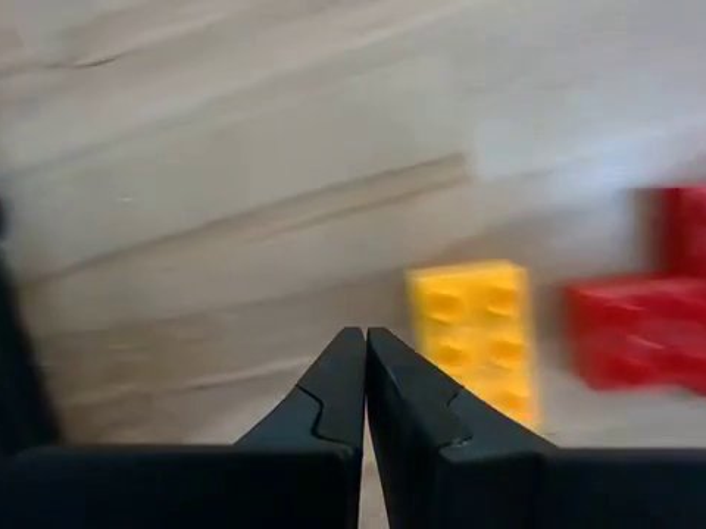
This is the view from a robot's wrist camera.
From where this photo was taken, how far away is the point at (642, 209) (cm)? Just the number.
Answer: 16.2
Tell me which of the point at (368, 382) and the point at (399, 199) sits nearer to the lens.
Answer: point at (368, 382)
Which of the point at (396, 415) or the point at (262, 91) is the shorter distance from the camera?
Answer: point at (396, 415)
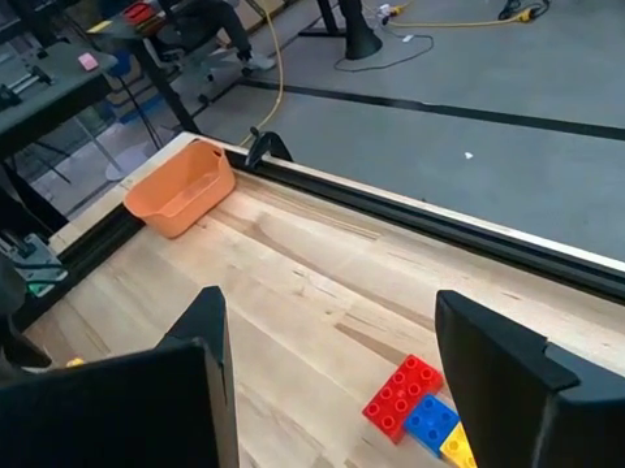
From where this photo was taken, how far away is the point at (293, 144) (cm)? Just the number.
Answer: 243.1
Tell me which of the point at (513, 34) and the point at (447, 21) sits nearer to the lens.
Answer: point at (513, 34)
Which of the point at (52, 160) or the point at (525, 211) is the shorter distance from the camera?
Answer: point at (525, 211)
